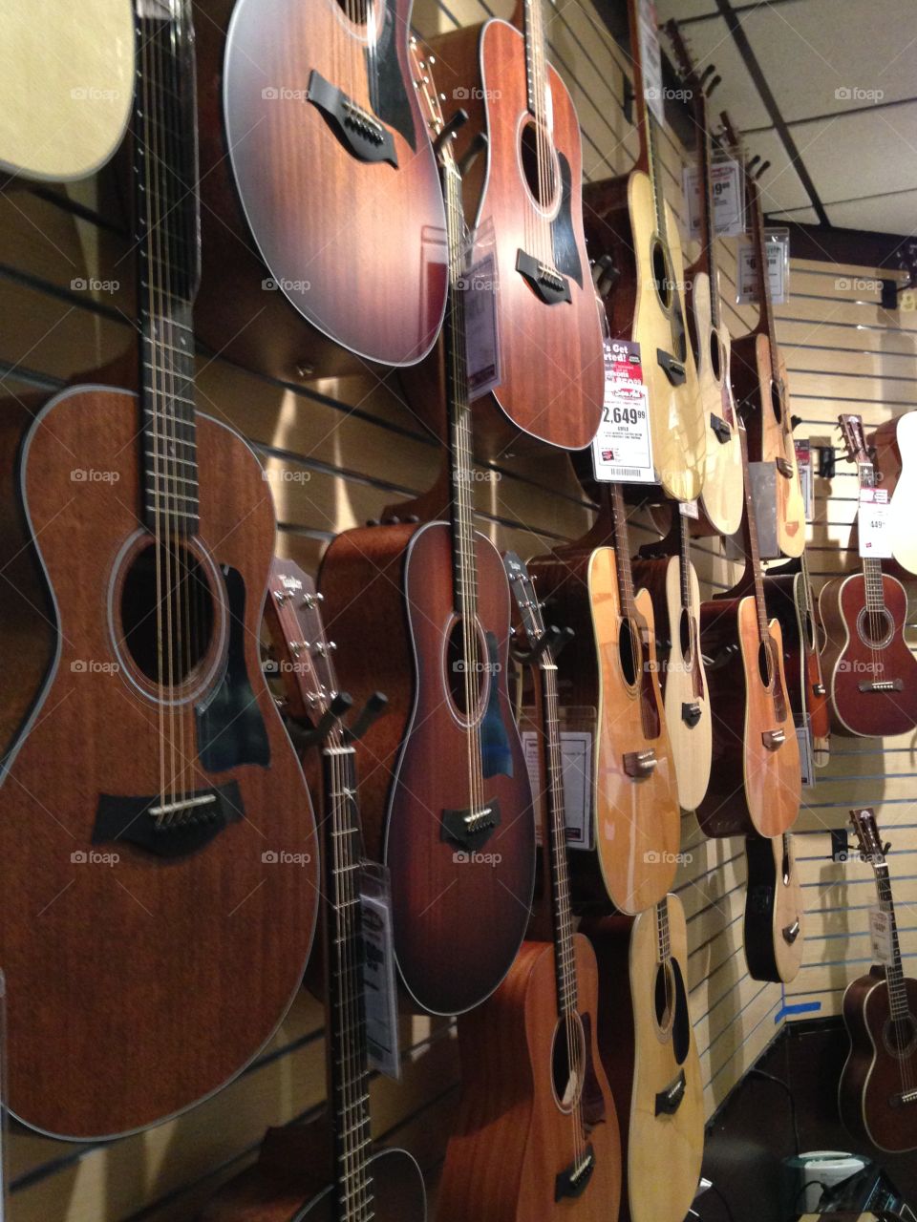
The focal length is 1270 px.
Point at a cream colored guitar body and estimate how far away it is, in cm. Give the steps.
Position in the image: (657, 337)
Edges: (640, 171), (686, 498)
Span in pixels = sqrt((686 - 640)**2 + (498 - 171)**2) = 330 px
Actual span ~ 51.6 cm
Distance from the camera = focal length * actual span / span in pixels = 1270 * 51.6 / 330 = 198.6 cm
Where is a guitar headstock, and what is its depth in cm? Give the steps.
Position in the image: (301, 641)
Edges: (284, 559), (317, 720)
Span in pixels = sqrt((317 - 284)**2 + (720 - 559)**2) = 164 px
Actual span ~ 14.3 cm
Distance from the camera = focal length * actual span / span in pixels = 1270 * 14.3 / 164 = 110.7 cm
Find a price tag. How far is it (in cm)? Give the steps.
Position in the image: (379, 972)
Edges: (374, 864), (389, 1077)
Span in pixels = sqrt((389 - 374)**2 + (1077 - 864)**2) = 214 px
Actual span ~ 18.9 cm
Distance from the camera = focal length * actual span / span in pixels = 1270 * 18.9 / 214 = 112.2 cm
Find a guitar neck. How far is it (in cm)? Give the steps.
Position in the image: (558, 838)
Edges: (548, 650), (570, 1015)
Span in pixels = sqrt((570 - 548)**2 + (1015 - 650)**2) = 366 px
Actual span ~ 43.3 cm
Distance from the camera = focal length * actual span / span in pixels = 1270 * 43.3 / 366 = 150.2 cm
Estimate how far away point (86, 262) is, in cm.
107.4
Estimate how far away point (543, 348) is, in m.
1.521
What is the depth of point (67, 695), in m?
0.870
